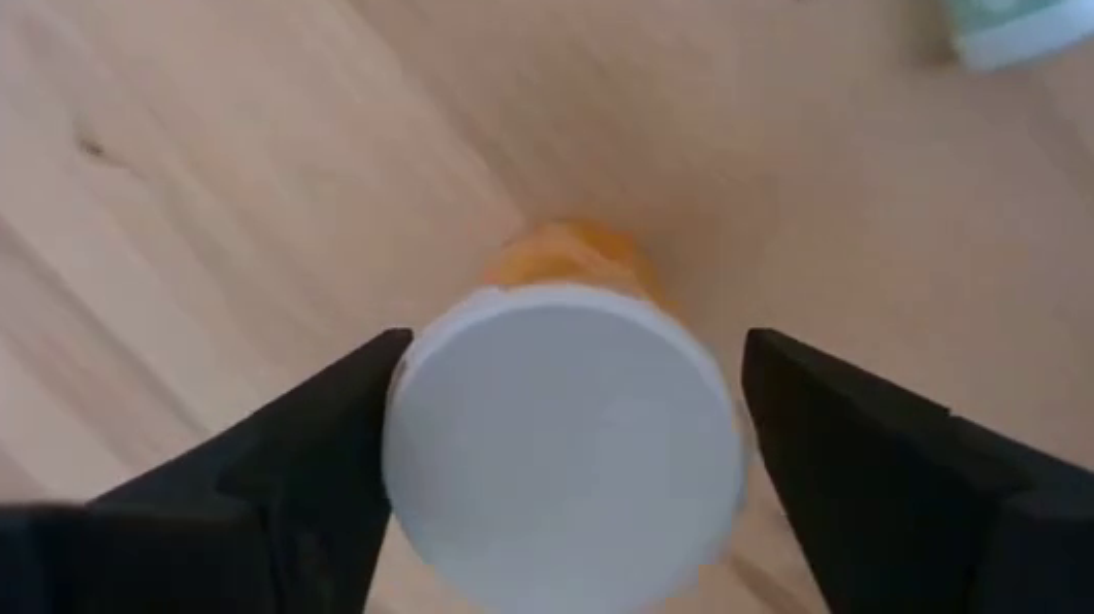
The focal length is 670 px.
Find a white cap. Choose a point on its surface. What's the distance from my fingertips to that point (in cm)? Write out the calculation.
Where the fingertips would meet: pixel (598, 357), depth ≈ 10.9 cm
White cap: pixel (563, 448), depth ≈ 7.8 cm
Forward = object depth - fingertip depth = 7.8 - 10.9 = -3.1 cm
Right of the fingertips ≈ -0.7 cm
Down from the fingertips ≈ 0.5 cm
Distance = √(forward² + right² + down²) = √((-3.1)² + (-0.7)² + 0.5²) = 3.2 cm
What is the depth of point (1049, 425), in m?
0.147
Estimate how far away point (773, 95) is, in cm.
13.6
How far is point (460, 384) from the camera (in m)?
0.078
